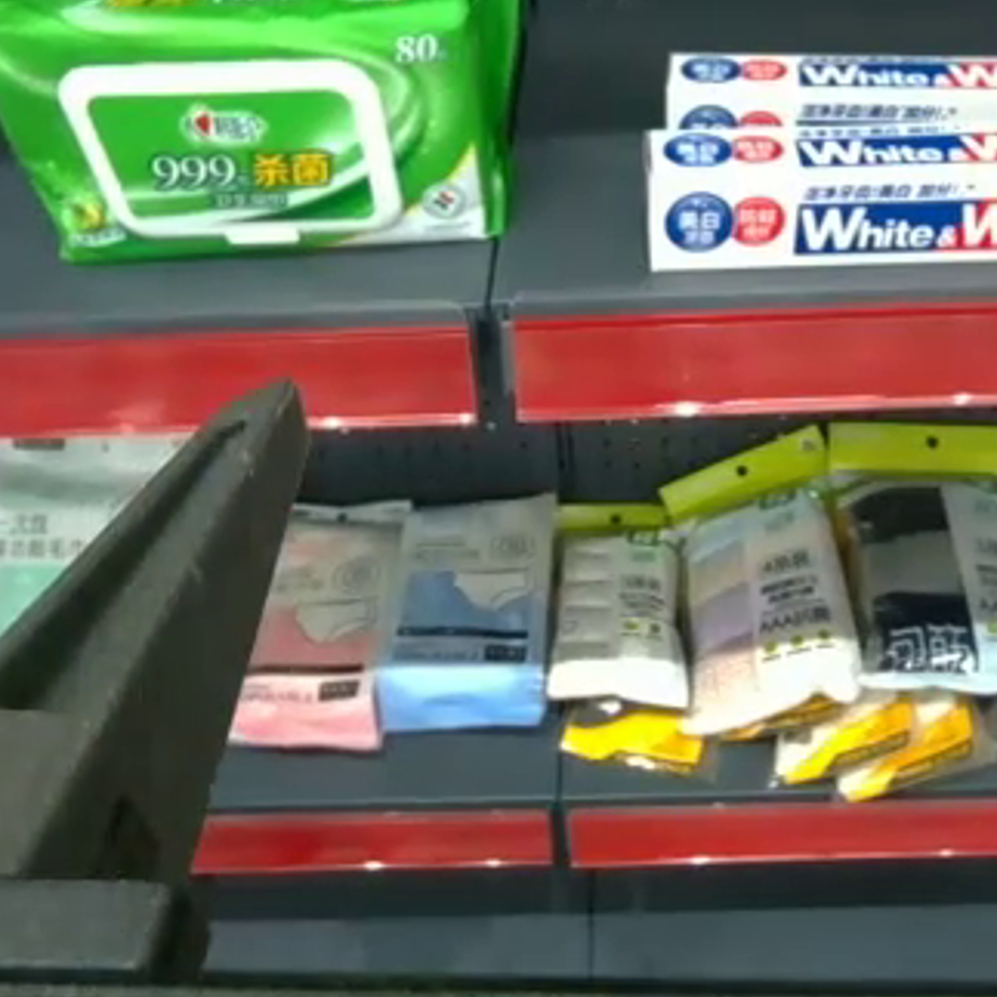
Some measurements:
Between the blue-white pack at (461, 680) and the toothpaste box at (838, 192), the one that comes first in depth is the toothpaste box.
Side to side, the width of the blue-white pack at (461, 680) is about 11.2 cm.
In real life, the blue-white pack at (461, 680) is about 18.3 cm long.
